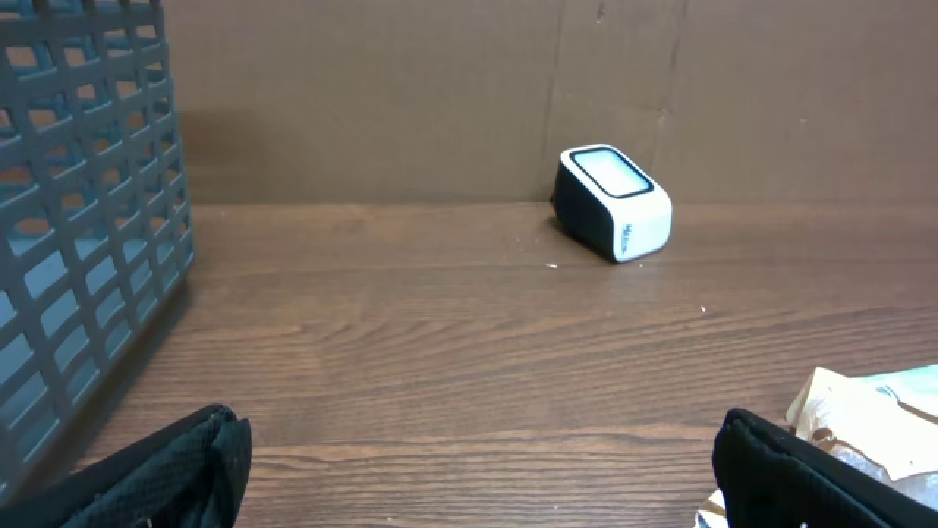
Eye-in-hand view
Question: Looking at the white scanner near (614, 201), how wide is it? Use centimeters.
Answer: Approximately 14.3 cm.

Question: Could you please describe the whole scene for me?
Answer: A brown wood-grain surface stretches back to a plain cardboard-like backdrop, with a small white and black boxy device standing near the back. A blue-grey lattice basket is partly visible on the left, and a crinkled, pale package lies at the lower right. Two dark gripper fingers reach in from the bottom corners.

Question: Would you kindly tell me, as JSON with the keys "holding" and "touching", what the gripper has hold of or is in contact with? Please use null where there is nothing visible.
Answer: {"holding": null, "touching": null}

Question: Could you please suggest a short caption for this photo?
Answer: Small device on a wooden surface

